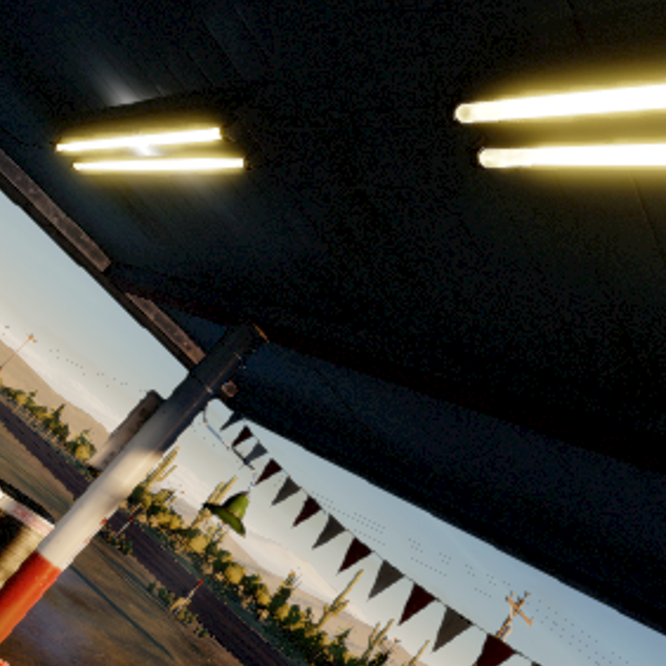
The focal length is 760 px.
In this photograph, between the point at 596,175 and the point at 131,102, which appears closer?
the point at 596,175

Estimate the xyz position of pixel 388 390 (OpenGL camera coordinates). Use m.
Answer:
(0.46, -0.51, -6.15)

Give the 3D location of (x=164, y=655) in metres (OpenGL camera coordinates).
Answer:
(-3.18, -6.08, -13.48)

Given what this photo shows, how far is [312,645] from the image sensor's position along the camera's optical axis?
3478 cm

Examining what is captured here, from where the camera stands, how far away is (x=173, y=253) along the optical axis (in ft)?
24.3

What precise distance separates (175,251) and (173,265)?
507mm

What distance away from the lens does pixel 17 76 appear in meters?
6.38

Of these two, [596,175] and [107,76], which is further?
[107,76]

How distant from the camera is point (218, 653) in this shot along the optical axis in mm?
17921

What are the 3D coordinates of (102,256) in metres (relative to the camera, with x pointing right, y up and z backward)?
(-2.72, 0.81, -9.56)

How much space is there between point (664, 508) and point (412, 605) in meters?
2.84

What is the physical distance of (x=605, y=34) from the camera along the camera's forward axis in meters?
2.26

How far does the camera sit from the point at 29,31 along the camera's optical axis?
544 centimetres

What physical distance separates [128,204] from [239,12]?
386cm

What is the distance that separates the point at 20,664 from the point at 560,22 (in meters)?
8.57

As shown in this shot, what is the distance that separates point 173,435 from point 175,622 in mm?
13464

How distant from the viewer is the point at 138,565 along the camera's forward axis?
2378cm

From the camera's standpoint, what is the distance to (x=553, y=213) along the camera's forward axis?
2991 mm

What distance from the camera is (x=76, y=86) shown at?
562 centimetres

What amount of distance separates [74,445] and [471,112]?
80.3 m
